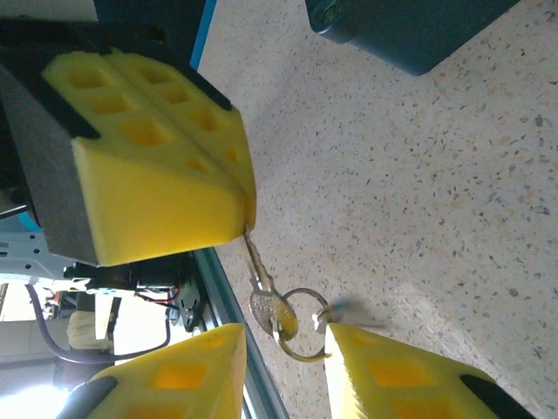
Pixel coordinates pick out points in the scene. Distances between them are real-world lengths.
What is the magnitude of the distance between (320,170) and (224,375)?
0.216 meters

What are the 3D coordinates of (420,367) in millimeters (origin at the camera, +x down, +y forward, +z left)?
(30, 67, -28)

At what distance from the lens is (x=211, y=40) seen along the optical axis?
0.527m

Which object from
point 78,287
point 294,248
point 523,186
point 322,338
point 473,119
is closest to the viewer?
point 523,186

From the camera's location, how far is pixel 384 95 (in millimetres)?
220

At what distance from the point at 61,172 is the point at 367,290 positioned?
7.17 inches

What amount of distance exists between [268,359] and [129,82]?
265mm

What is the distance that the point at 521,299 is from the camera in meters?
0.143

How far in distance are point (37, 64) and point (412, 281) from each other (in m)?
0.185

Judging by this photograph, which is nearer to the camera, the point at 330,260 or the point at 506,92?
the point at 506,92

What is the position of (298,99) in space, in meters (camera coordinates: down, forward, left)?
(-0.101, 0.303, -0.016)

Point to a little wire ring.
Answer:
(301, 325)

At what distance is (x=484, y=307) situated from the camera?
6.12 inches

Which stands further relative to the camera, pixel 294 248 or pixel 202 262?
pixel 202 262

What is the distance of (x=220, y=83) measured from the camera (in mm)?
474

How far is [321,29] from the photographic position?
0.524 feet

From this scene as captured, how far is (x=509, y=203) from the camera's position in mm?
151

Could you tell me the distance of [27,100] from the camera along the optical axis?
0.075 meters
